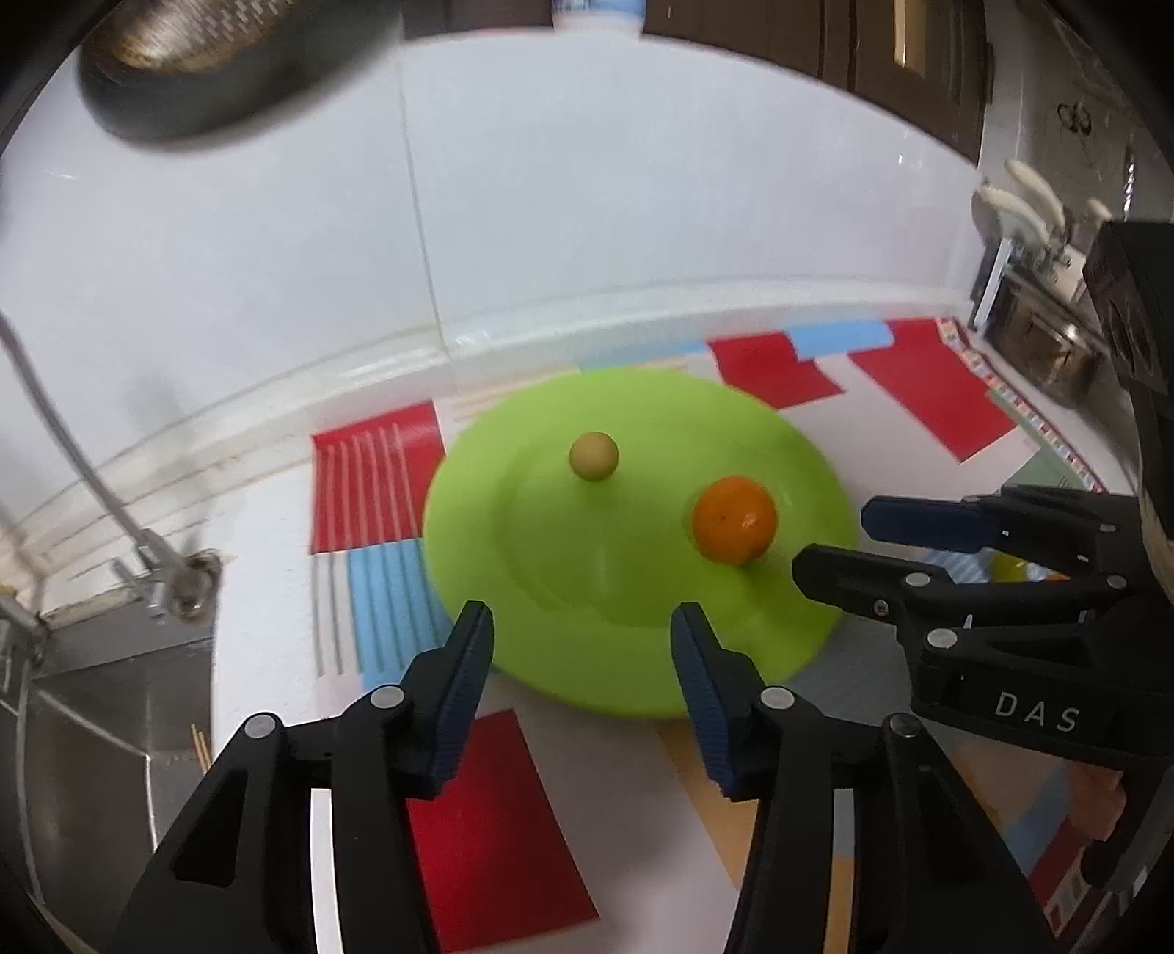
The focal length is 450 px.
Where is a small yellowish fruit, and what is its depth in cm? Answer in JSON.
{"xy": [593, 456], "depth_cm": 23.8}
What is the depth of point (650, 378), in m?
0.284
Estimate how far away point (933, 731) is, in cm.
14.1
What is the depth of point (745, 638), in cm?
17.4
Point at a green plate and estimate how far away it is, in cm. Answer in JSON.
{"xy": [514, 588], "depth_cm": 19.3}
